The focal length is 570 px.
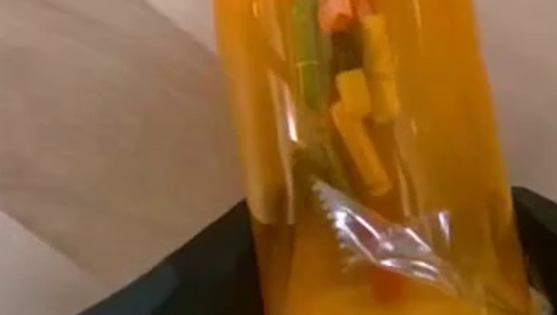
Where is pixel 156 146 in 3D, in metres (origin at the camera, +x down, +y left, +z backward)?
(-0.002, 0.023, -0.113)

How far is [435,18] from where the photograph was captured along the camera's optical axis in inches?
2.96

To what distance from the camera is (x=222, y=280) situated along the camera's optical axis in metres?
0.072

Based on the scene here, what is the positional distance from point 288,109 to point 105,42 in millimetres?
50

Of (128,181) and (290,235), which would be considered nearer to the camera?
(290,235)

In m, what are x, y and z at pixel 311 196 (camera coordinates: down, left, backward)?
(0.005, -0.005, -0.076)

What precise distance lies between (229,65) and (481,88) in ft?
0.122

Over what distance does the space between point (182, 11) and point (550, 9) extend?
0.072 meters

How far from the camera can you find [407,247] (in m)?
0.073

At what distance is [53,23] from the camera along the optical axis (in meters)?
0.110

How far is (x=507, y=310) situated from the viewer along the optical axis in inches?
2.87

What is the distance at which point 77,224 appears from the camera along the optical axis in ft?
0.379

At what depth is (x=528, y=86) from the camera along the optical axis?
108mm

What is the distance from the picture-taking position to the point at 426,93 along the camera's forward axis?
2.93 inches

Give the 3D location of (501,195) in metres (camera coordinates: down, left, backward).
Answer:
(0.005, -0.033, -0.079)

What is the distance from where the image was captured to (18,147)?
114mm

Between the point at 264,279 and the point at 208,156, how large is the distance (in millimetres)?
36

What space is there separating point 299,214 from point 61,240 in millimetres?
60

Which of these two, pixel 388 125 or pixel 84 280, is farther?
pixel 84 280

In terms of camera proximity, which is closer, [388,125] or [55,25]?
[388,125]
